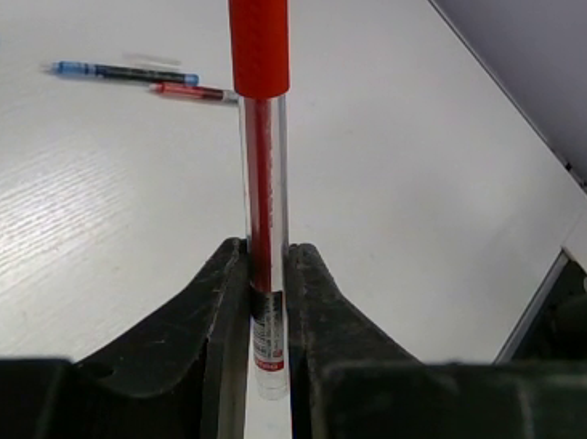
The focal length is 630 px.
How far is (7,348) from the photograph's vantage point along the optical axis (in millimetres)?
348

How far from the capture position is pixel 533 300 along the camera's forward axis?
62.3 cm

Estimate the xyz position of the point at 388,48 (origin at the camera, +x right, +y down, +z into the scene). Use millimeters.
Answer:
(105, -188, 680)

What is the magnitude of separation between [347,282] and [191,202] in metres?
0.140

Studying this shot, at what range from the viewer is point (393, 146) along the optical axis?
1.993ft

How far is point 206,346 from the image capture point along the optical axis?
3.39 inches

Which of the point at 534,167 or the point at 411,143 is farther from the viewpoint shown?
the point at 534,167

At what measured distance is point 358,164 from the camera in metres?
0.569

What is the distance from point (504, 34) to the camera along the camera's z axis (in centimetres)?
79.9

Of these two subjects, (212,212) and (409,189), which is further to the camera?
(409,189)

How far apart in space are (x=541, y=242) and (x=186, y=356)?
0.656 m

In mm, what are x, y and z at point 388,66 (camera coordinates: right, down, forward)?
(102, -164, 664)

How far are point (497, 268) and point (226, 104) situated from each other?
30.7 cm

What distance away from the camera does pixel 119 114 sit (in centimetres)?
45.2

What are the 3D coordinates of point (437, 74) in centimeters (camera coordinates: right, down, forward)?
(16.4, -16.6, 70.8)

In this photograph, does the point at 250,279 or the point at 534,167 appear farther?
the point at 534,167

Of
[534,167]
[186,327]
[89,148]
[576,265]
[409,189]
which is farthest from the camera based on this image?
[534,167]

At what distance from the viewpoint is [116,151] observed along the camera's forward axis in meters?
0.438

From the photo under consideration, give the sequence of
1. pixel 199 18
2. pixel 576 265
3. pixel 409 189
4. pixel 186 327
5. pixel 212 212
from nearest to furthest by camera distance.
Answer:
pixel 186 327 < pixel 212 212 < pixel 199 18 < pixel 409 189 < pixel 576 265

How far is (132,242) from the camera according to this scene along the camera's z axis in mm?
415

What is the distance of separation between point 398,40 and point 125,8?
32.4 centimetres

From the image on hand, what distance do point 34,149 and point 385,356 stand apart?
14.81 inches

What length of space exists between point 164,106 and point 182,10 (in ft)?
0.358
